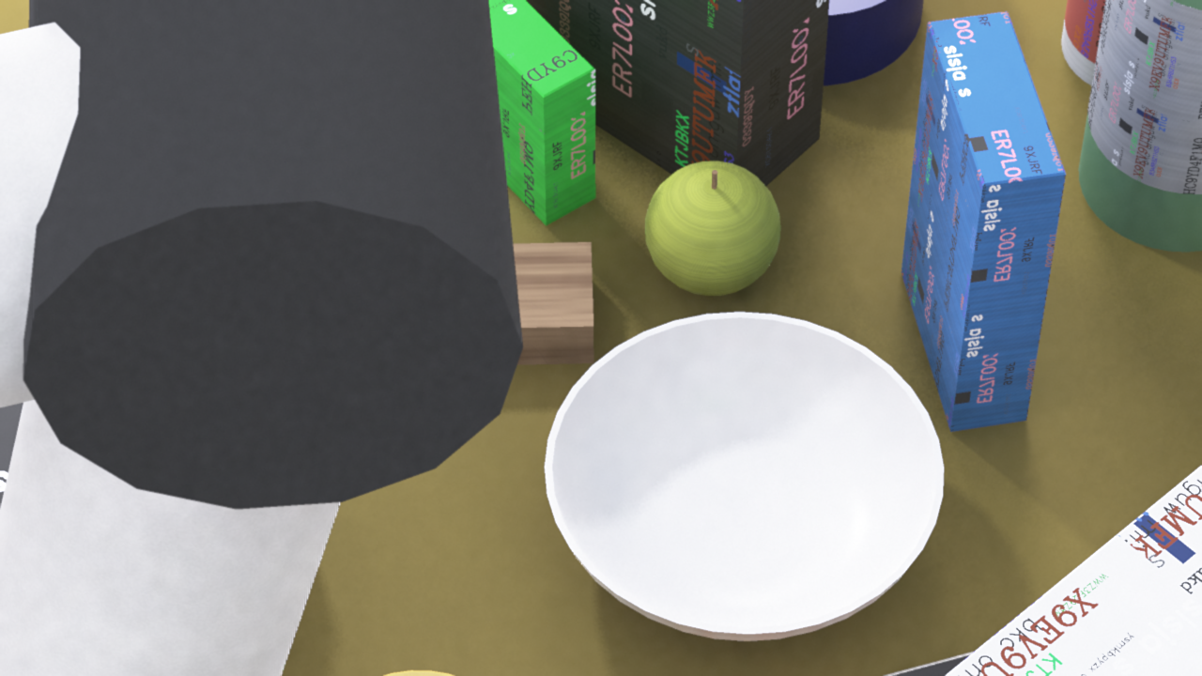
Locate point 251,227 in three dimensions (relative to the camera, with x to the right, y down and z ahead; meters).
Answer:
(-0.071, -0.022, 0.699)

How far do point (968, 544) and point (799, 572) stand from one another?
75mm

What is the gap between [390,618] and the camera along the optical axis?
143.5 cm

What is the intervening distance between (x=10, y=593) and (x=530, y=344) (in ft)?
2.156

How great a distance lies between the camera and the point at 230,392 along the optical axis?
0.741 meters

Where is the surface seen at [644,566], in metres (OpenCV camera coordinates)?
(0.018, 0.096, 1.443)

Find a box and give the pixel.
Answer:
[980, 220]

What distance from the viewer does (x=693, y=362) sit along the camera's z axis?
148.9 cm

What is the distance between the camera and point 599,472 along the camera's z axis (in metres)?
1.463

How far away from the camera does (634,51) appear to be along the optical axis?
5.066 ft

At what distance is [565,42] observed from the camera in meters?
1.519

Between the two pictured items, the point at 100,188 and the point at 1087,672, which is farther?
the point at 1087,672

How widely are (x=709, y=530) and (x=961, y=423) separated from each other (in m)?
0.123

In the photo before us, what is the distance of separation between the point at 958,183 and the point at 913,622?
0.184 meters

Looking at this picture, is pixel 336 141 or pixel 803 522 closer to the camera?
pixel 336 141

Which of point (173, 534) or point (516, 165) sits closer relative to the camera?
point (173, 534)

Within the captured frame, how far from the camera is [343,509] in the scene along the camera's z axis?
147.0 centimetres

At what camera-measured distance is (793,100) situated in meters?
1.555
